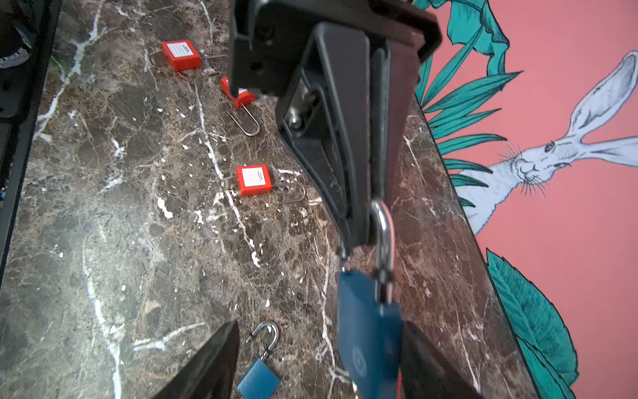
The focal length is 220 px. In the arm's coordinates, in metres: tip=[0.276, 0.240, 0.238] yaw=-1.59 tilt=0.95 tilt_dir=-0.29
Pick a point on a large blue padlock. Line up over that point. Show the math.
Large blue padlock: at (369, 322)
Where the gripper would land: (250, 322)
Offset right in the picture ≈ 0.016 m
Offset up in the picture ≈ 0.004 m
Picture right, in the arm's axes = (cos(yaw), sin(yaw)) = (cos(-1.59), sin(-1.59)) = (-0.019, -1.000)
Picture up, in the arm's axes = (-sin(yaw), cos(yaw)) = (1.000, -0.019)
Move = offset right · picture right + offset up · picture up = 0.016 · (-0.019, -1.000) + 0.004 · (1.000, -0.019) = (0.004, -0.016) m
Goal = tip + move = (0.276, 0.240) + (0.004, -0.016) = (0.280, 0.224) m
Distance to move = √(0.004² + (-0.016)²) = 0.016 m
Lined up to begin with (within 0.02 m)? 0.016 < 0.02, so yes
